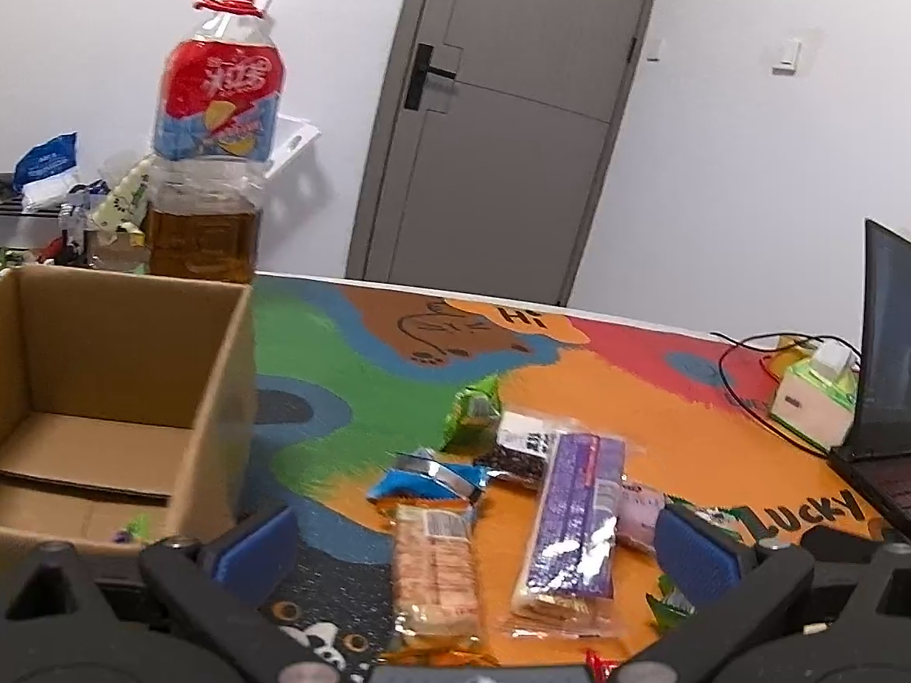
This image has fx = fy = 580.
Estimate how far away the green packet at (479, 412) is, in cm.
39.8
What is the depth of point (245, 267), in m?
0.49
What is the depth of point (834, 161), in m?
1.03
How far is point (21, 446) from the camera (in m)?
0.25
